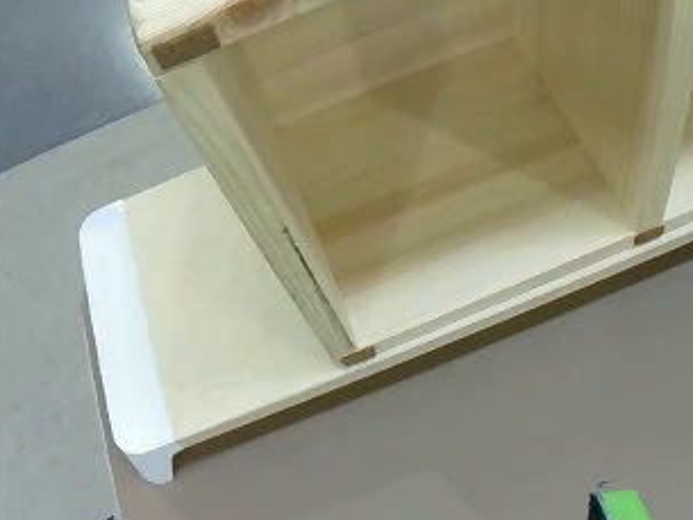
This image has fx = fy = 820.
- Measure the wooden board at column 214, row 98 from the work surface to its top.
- 30.3 cm
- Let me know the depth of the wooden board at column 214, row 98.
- 28.8 cm
